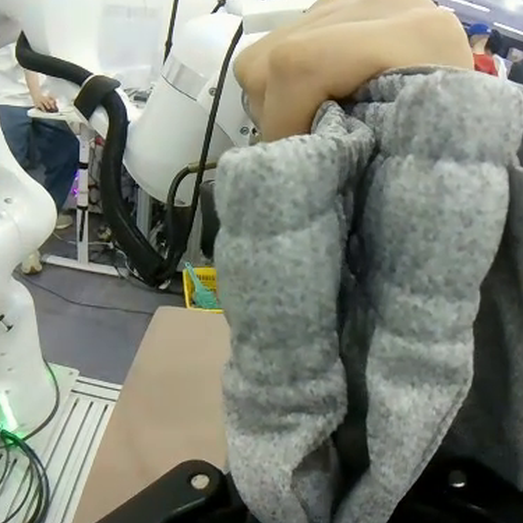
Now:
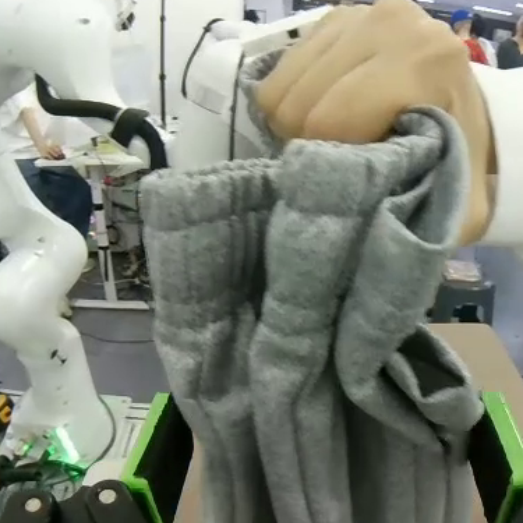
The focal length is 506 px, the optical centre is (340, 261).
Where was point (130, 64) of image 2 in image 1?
[139, 27]
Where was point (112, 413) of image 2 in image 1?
[57, 385]
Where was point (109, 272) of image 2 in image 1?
[84, 232]
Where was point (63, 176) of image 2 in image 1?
[55, 129]
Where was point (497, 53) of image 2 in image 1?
[509, 72]
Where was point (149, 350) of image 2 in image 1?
[110, 318]
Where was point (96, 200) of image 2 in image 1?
[83, 158]
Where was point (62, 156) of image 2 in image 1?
[54, 110]
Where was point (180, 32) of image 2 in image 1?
[195, 2]
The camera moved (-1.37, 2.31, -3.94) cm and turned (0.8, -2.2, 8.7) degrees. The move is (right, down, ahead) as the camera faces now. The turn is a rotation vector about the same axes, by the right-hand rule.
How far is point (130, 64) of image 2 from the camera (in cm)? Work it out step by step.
Same point in image 1: (139, 27)
Lens distortion: too large to triangulate
Estimated depth ≈ 233.2 cm
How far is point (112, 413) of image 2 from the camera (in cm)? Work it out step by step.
Same point in image 1: (57, 385)
Lens distortion: too large to triangulate
Estimated depth ≈ 88.5 cm
